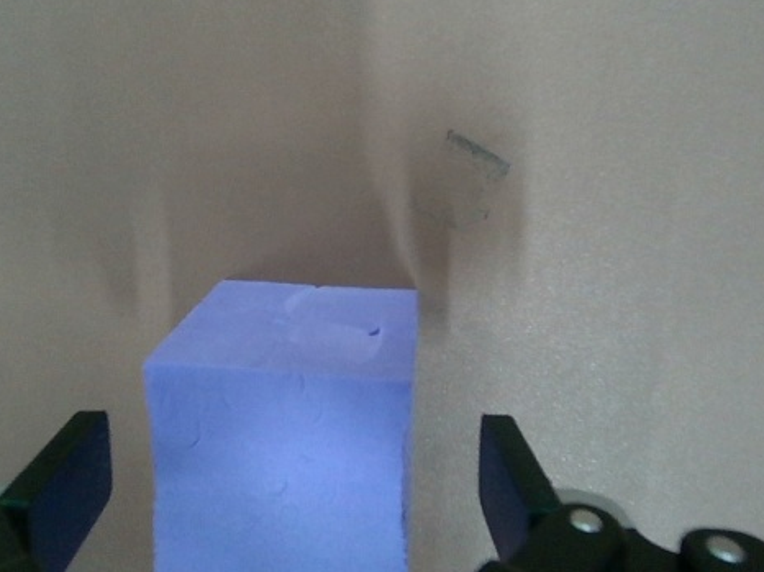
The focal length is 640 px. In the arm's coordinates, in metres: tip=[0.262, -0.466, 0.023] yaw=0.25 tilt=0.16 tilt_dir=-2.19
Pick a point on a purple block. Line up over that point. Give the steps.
Purple block: at (282, 436)
Going straight down, the gripper lands at: (294, 452)
Error right in the picture ≈ 0.003 m
Error up in the picture ≈ 0.020 m
Picture right, in the arm's axes = (cos(yaw), sin(yaw)) = (cos(0.25), sin(0.25)) = (0.969, 0.247)
Picture up, in the arm's axes = (-sin(yaw), cos(yaw)) = (-0.247, 0.969)
Move = error right * picture right + error up * picture up = 0.003 * (0.969, 0.247) + 0.020 * (-0.247, 0.969) = (-0.002, 0.020) m
New position = tip + move = (0.262, -0.466) + (-0.002, 0.020) = (0.260, -0.446) m
Distance to move = sqrt((-0.002)^2 + 0.020^2) = 0.02010 m
Lined up already (within 0.02 m)? 0.02010 >= 0.02, so no
